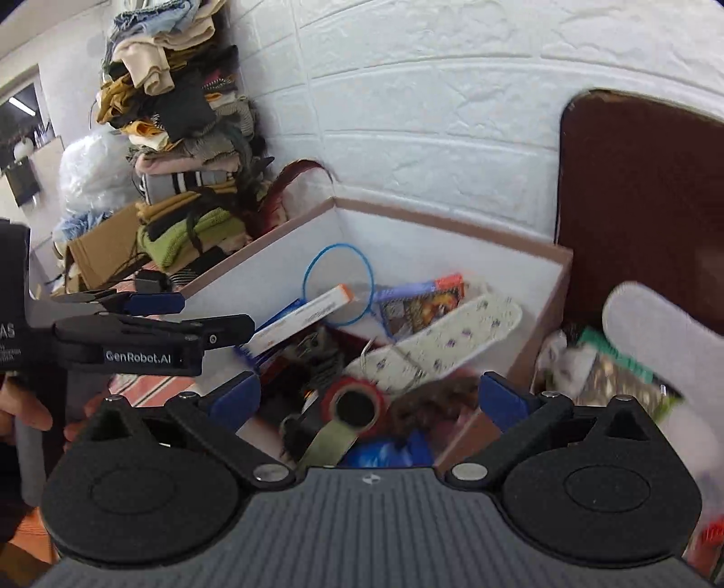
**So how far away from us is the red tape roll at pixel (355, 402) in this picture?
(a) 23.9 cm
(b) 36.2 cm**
a

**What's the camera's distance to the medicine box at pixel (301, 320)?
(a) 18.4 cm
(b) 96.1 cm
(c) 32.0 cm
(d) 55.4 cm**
c

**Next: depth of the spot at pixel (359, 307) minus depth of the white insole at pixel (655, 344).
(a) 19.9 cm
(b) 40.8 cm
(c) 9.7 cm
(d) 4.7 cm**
a

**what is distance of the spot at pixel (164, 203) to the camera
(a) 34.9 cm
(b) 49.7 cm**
b

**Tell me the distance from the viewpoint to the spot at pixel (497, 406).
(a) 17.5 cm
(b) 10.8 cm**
b

